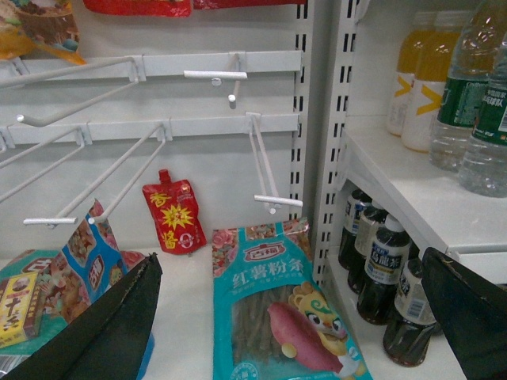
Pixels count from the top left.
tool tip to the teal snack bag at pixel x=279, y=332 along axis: 21 cm.
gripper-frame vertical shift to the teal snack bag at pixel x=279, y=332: Down 31 cm.
